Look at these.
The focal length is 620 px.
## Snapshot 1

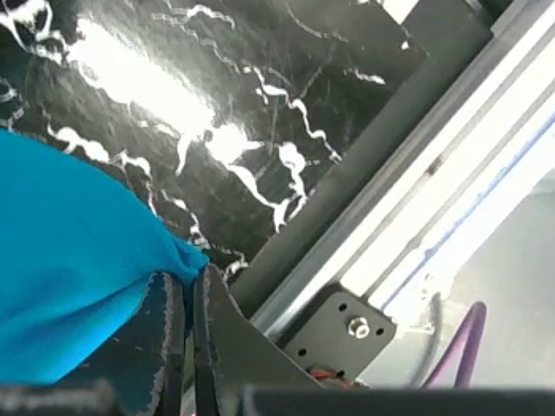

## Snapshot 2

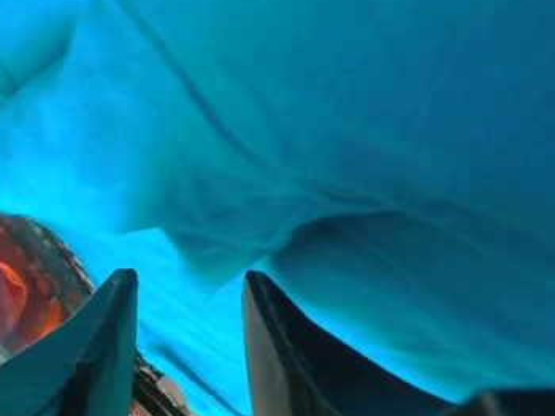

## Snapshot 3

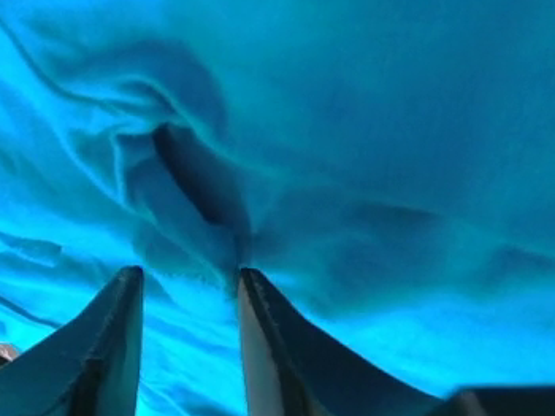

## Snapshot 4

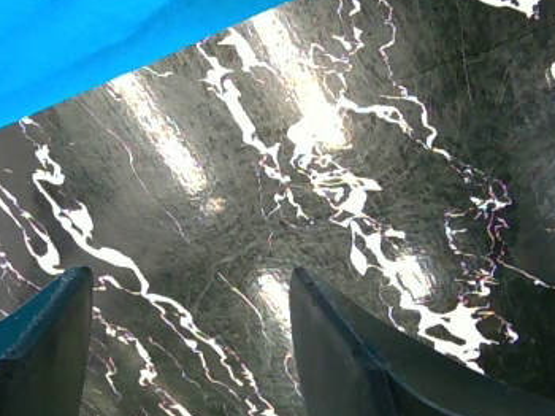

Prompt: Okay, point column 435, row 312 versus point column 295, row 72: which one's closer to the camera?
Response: point column 295, row 72

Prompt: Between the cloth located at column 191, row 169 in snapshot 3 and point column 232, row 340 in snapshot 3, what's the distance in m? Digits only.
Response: 0.082

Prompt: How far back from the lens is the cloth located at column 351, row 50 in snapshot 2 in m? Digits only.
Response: 0.076

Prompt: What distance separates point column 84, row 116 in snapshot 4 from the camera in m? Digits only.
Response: 0.260

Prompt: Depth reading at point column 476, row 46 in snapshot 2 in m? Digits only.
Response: 0.067

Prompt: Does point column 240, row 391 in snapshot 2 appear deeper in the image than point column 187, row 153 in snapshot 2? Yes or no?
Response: Yes.

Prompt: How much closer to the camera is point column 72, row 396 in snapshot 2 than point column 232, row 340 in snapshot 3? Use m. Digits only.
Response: 0.118

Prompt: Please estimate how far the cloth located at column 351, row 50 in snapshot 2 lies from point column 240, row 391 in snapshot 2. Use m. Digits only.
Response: 0.207

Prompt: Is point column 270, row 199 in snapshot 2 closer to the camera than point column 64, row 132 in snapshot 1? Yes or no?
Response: Yes.

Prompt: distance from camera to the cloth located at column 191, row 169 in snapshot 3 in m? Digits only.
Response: 0.125

